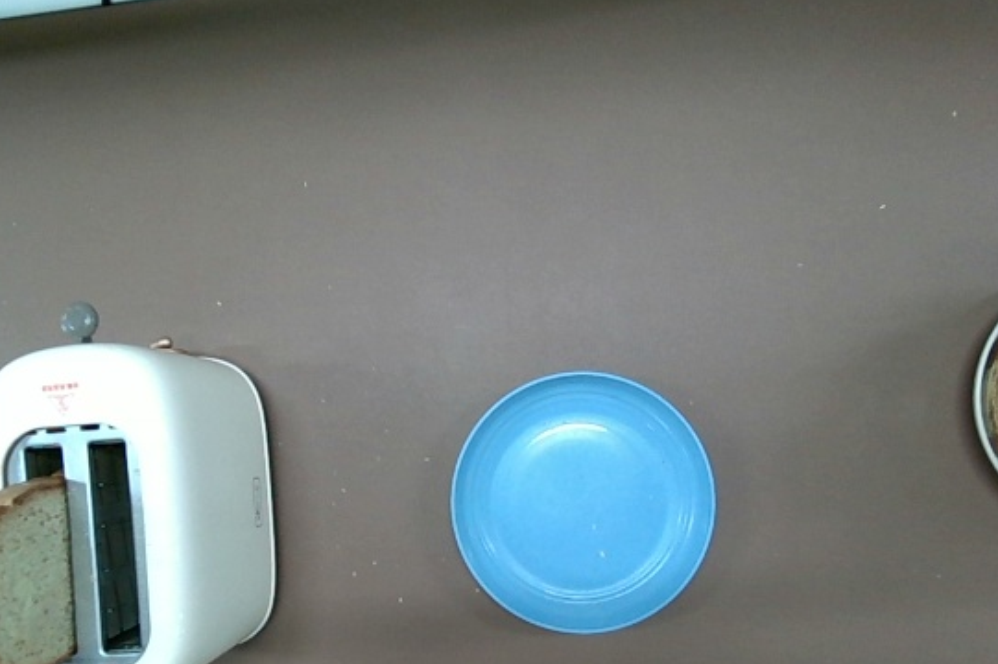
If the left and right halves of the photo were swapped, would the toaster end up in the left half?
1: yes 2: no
2
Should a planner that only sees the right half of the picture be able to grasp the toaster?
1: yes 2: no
2
